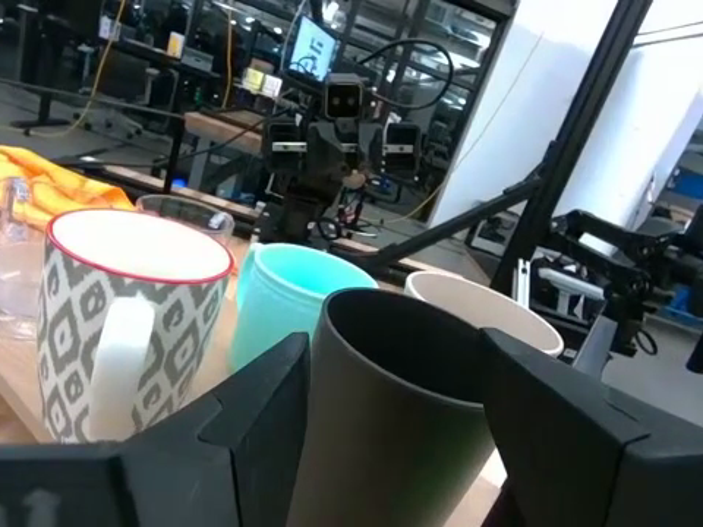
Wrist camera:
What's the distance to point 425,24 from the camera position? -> 4.198 m
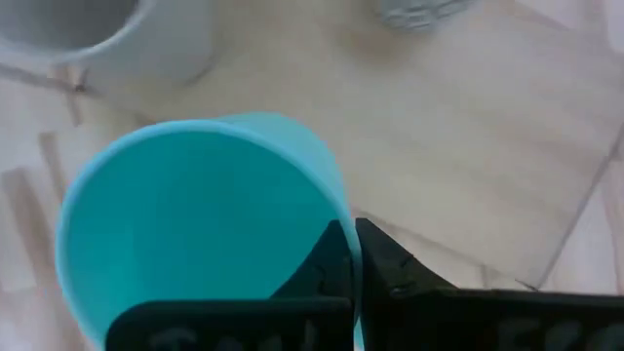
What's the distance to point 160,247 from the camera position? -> 0.129 m
